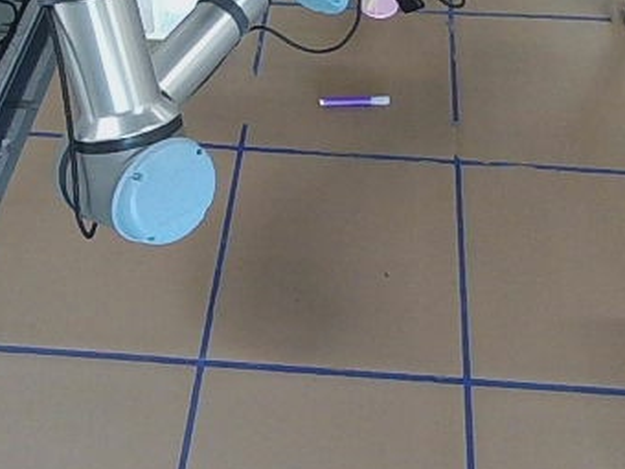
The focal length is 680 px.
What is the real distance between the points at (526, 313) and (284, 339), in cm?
38.4
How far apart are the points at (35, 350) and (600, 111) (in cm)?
108.2
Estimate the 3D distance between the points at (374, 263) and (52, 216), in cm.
56.0
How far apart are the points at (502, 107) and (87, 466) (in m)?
0.933
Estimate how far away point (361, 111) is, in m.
1.311
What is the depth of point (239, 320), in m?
1.062
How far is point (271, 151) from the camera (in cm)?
125.8
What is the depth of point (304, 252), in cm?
112.9
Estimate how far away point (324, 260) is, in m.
1.124
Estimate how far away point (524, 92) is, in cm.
134.0
